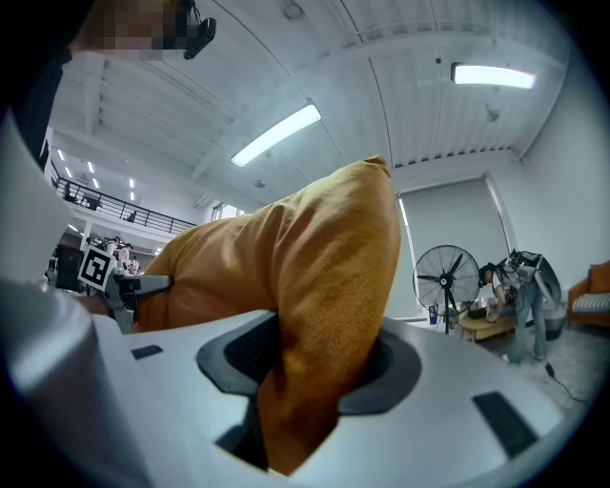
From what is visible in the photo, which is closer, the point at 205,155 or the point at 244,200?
the point at 205,155

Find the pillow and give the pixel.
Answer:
(324,305)

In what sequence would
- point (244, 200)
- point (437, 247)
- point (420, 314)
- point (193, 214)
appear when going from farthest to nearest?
point (193, 214) → point (244, 200) → point (420, 314) → point (437, 247)

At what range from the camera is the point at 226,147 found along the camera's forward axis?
155.0cm

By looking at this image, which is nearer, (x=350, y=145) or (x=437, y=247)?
(x=437, y=247)

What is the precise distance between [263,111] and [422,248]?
290.1 centimetres

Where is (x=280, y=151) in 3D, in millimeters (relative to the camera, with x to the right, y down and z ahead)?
(-419, -1313, 1853)

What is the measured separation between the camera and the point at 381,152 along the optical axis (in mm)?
1836

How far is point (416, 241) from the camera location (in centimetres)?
203.3

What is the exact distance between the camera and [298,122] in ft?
3.713

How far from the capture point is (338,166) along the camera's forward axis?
219.2cm

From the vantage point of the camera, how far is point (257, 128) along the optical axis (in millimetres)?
1444

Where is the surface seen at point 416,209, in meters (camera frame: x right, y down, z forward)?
(1.846, -0.564, 2.111)

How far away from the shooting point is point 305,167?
7.275ft

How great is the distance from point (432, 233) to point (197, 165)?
3963mm

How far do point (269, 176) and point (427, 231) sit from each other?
286.8 centimetres

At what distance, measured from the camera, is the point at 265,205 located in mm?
3429

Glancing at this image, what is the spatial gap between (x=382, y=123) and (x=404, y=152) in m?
0.710
